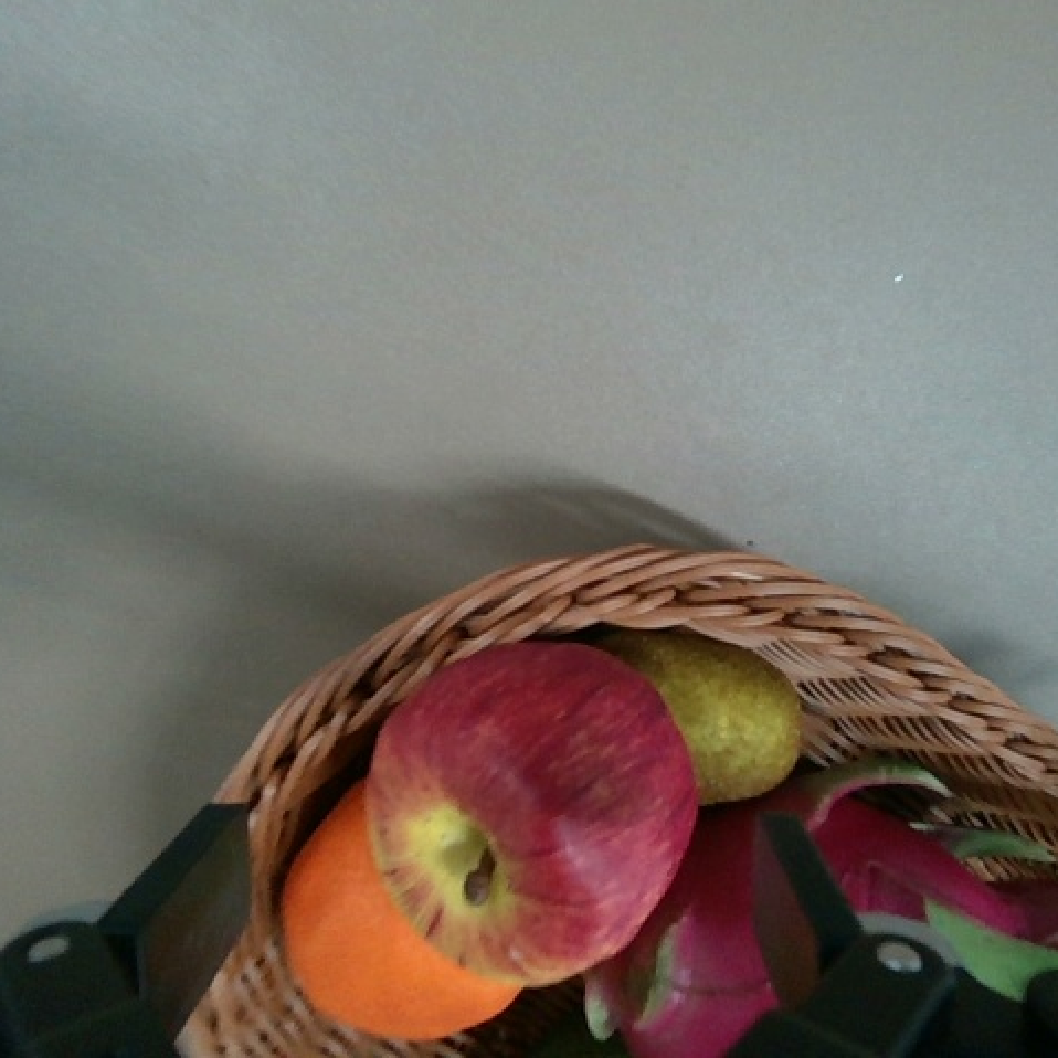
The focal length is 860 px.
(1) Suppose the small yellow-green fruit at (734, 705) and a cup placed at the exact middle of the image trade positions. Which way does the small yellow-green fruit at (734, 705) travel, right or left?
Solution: left
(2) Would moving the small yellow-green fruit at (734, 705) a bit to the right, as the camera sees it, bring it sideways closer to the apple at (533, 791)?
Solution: no
